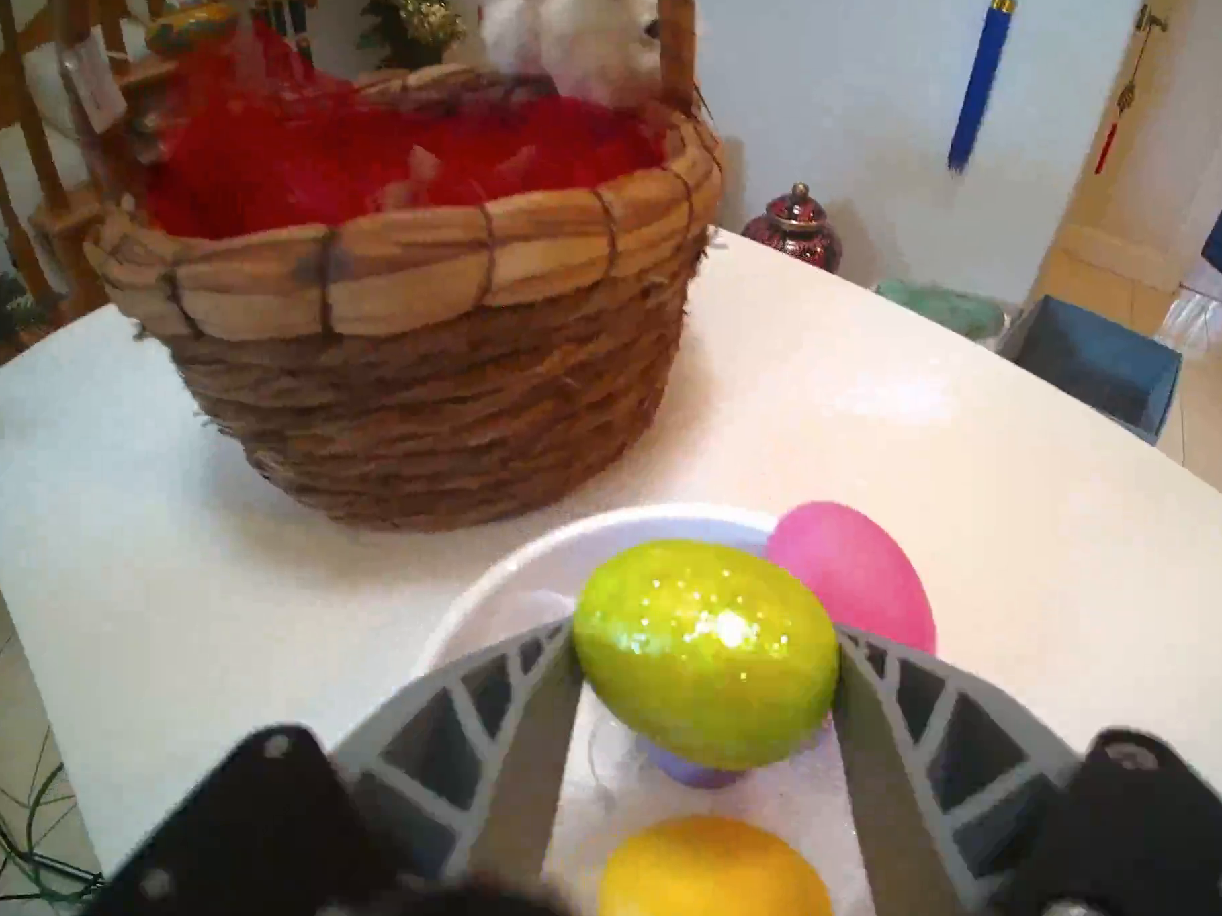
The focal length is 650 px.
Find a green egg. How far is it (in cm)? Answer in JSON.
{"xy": [705, 643], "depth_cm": 9.5}
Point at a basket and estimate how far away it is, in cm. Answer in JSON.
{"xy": [436, 365], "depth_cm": 18.7}
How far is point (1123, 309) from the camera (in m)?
2.150
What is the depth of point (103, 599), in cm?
21.3
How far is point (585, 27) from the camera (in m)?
0.253
